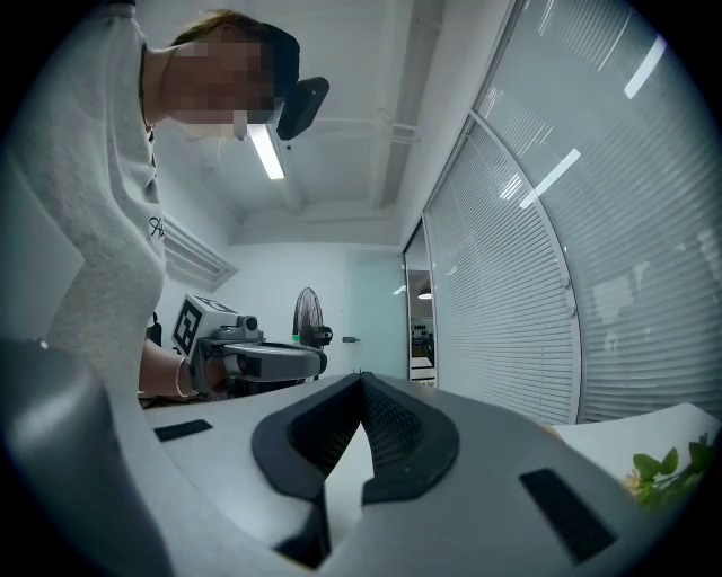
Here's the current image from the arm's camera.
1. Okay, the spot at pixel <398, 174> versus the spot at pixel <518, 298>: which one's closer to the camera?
spot at pixel <518, 298>
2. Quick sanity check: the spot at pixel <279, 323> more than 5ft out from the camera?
yes
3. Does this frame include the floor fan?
yes
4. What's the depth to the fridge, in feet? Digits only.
not in view
